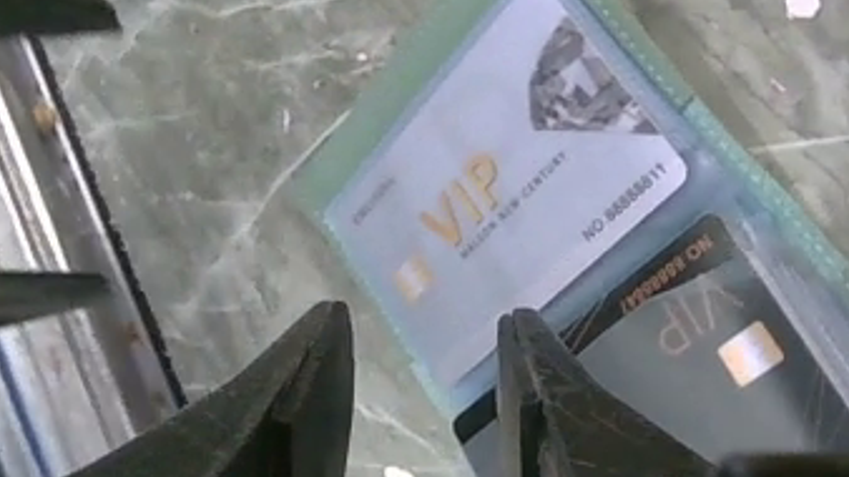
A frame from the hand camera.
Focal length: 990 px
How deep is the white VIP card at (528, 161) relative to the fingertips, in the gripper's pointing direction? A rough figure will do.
6 cm
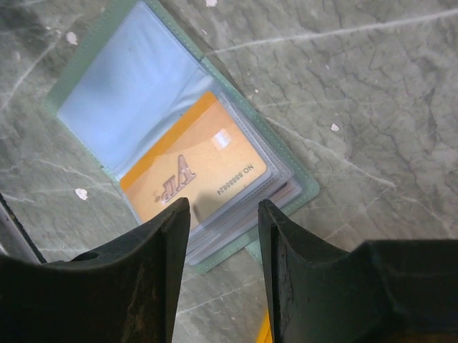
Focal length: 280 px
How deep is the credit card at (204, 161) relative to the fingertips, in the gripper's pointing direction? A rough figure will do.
2 cm
